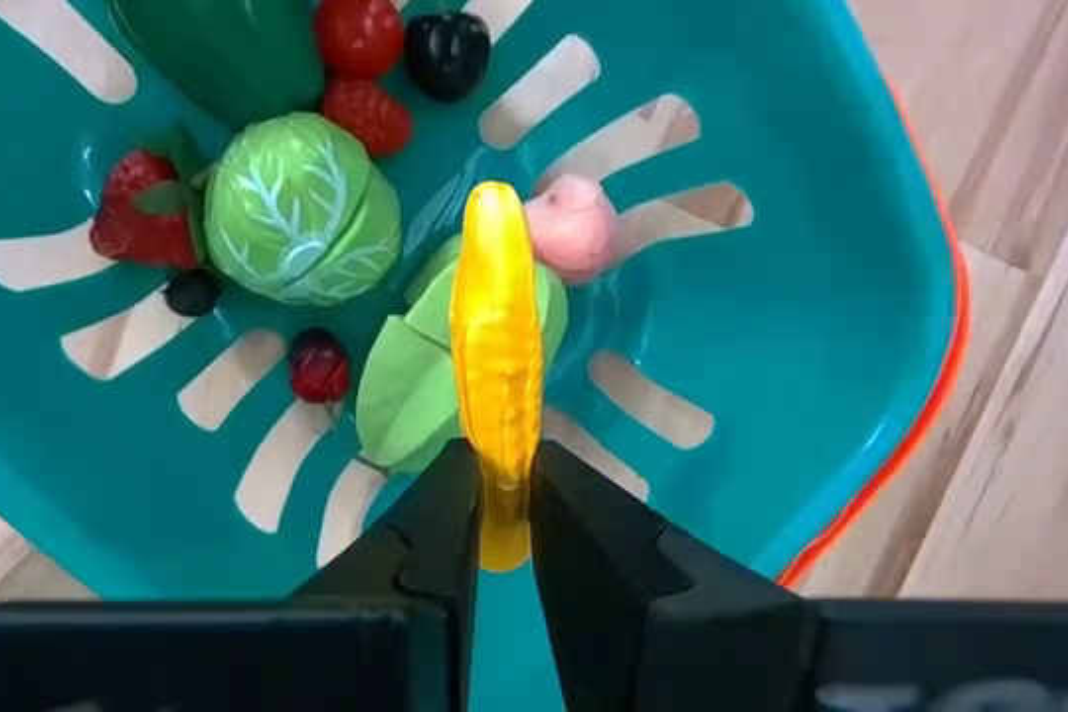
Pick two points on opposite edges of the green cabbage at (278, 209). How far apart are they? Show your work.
Physical span ≈ 4.7 cm
Opposite edges: (204, 209), (398, 209)
Span in pixels = 398 - 204 = 194 px
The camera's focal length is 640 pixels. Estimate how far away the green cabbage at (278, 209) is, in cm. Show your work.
Distance from the camera = focal length · physical span / span in pixels = 640 · 4.7 / 194 = 15.5 cm
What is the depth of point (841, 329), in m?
0.149
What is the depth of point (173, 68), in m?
0.158
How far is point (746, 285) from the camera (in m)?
0.178
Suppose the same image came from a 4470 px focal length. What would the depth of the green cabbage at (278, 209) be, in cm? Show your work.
Distance from the camera = focal length · physical span / span in pixels = 4470 · 4.7 / 194 = 108.3 cm
